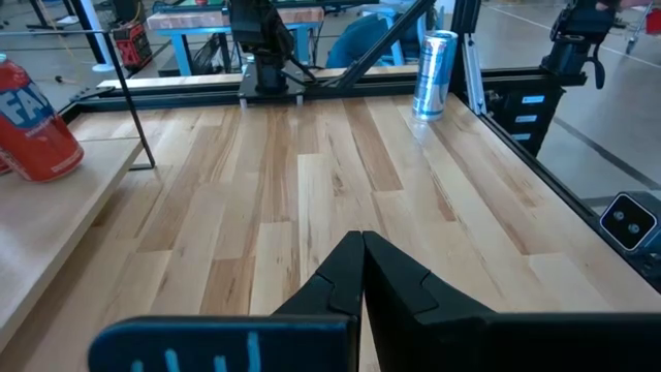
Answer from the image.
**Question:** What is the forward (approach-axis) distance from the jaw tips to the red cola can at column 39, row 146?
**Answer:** Approximately 25.2 cm

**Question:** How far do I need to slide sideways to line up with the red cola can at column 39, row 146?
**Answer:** Left by 32.6 cm

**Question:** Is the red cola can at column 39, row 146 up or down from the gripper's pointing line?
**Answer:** Down

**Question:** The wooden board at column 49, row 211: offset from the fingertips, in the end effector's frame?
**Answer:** Left by 29.3 cm, then down by 7.8 cm, then forward by 20.5 cm

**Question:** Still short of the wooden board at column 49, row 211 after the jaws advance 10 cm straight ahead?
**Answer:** Yes

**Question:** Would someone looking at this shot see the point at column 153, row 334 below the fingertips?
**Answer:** Yes

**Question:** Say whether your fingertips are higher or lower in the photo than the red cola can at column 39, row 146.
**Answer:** Lower

